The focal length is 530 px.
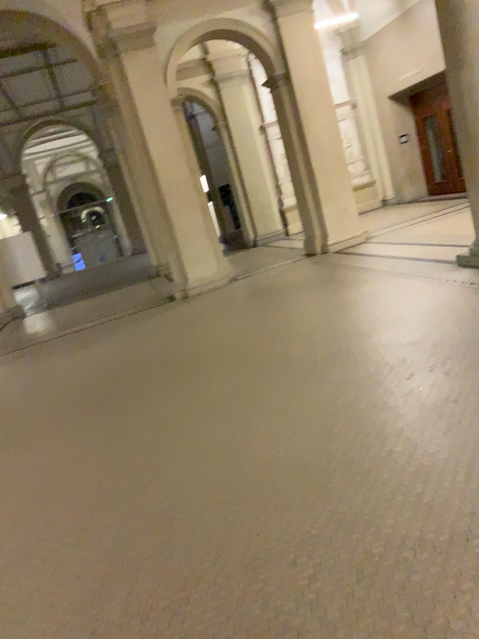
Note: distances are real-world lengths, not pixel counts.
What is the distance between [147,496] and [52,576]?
0.62 metres

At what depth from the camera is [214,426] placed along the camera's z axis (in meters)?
3.54

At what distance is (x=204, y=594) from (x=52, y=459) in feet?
6.95

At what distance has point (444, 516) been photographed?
82.7 inches

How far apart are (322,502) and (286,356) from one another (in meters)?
2.18

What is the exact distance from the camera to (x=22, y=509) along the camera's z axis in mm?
3174

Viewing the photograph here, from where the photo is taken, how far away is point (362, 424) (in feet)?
9.94

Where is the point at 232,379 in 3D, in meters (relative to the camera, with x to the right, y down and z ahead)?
(-0.05, 0.55, 4.35)

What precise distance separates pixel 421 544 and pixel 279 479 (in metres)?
0.85

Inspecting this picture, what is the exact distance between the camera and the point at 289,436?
10.2 ft

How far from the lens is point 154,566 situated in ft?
7.53

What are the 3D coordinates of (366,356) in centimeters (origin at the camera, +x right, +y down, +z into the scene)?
(98, 34, 405)

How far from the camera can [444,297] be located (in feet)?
16.0

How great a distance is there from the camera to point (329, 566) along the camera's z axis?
2.01m

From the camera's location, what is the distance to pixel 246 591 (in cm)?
199

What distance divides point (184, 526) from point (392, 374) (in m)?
1.79

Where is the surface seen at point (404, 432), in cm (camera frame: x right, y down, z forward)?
(88, 63, 282)
